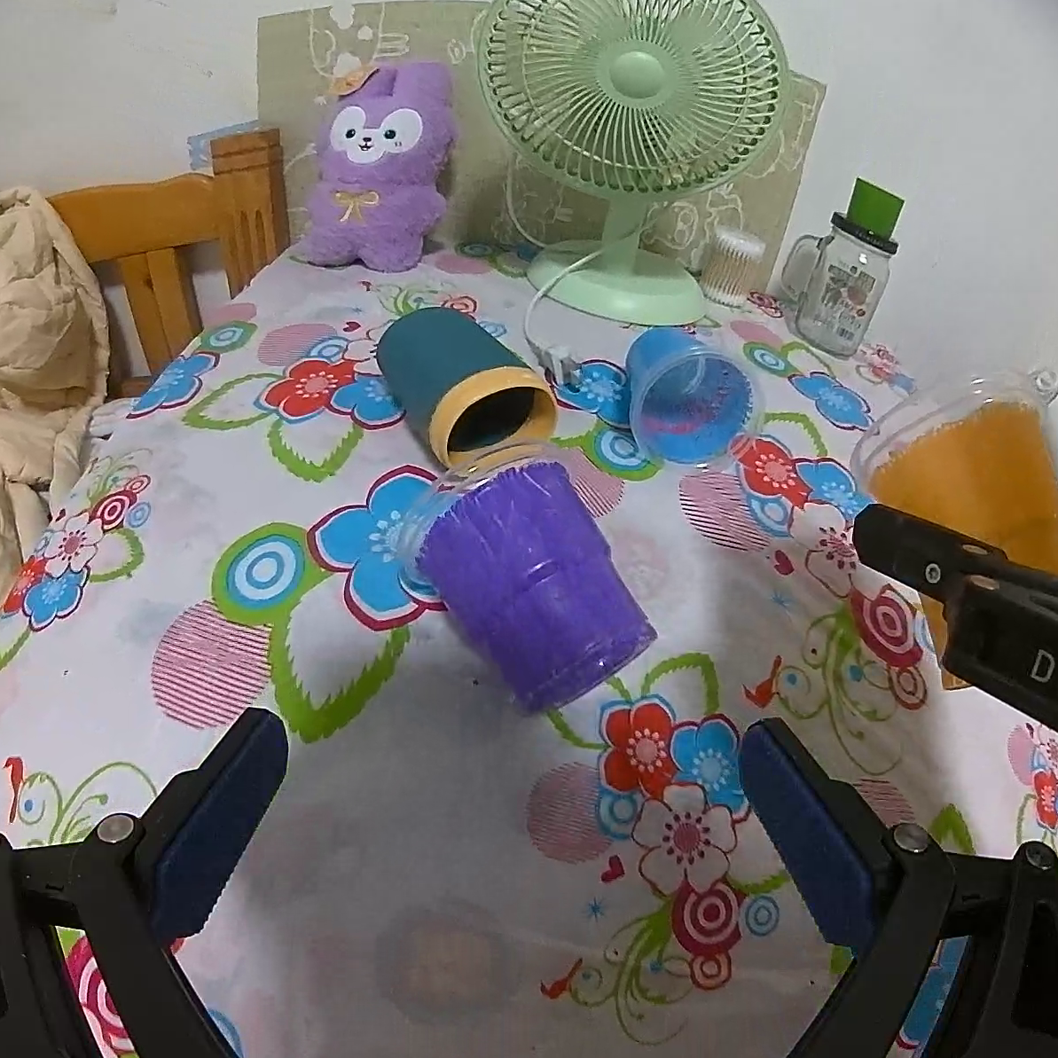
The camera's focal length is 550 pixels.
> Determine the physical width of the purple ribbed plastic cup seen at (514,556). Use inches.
2.3 inches.
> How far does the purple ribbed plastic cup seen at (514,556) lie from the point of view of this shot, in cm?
17.4 centimeters.
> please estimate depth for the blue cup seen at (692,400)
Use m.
0.332 meters.
